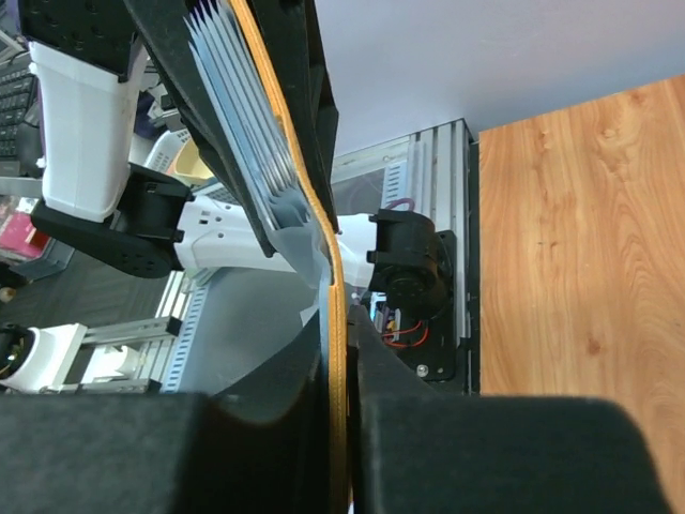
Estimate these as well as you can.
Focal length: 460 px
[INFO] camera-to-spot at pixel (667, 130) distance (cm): 51.7
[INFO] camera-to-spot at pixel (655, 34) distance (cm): 54.0
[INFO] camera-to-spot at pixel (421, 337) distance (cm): 54.1
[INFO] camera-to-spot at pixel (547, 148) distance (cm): 59.4
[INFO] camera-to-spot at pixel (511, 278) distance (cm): 53.0
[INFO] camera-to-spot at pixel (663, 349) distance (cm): 41.1
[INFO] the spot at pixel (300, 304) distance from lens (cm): 68.5
